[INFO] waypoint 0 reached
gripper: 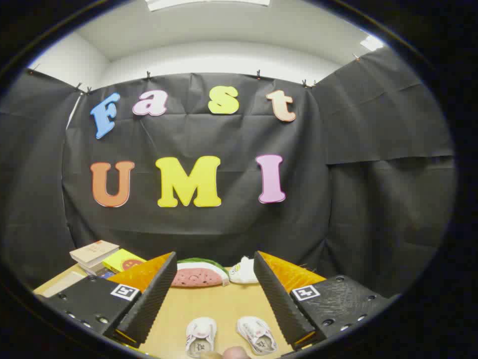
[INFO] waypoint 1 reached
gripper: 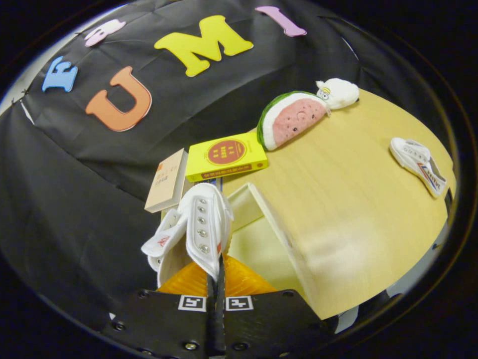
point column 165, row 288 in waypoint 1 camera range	7.4 cm.
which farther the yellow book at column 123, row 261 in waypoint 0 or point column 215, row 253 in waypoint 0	Point column 215, row 253 in waypoint 0.
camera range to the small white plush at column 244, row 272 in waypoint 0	55.7 cm.
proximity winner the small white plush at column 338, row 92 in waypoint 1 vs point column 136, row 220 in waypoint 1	The small white plush at column 338, row 92 in waypoint 1.
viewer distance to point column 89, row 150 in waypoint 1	57.0 cm.
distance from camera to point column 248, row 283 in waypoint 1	9.0 cm.
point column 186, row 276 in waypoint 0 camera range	49.9 cm.
